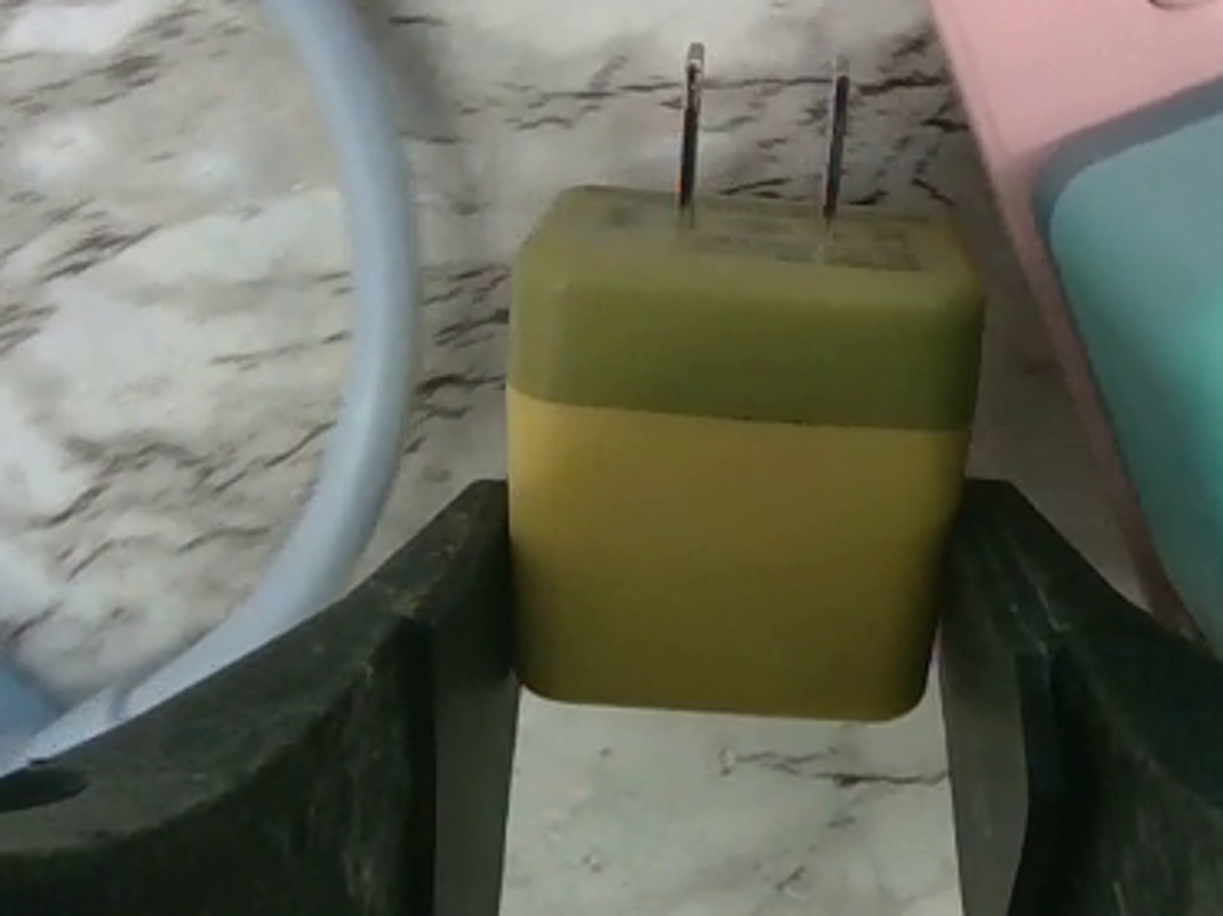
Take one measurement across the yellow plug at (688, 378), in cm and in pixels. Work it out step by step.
Real size: about 4.1 cm
Edges: (509, 366), (974, 399)
Size in pixels = sqrt((974 - 509)^2 + (399 - 366)^2) = 466 px
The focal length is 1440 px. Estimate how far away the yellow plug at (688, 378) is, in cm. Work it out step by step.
Distance from the camera = focal length * real size / size in pixels = 1440 * 4.1 / 466 = 12.7 cm
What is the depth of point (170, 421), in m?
0.16
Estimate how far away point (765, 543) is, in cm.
12.8
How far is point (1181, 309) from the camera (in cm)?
8.4
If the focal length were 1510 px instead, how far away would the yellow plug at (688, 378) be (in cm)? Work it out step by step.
Distance from the camera = focal length * real size / size in pixels = 1510 * 4.1 / 466 = 13.3 cm
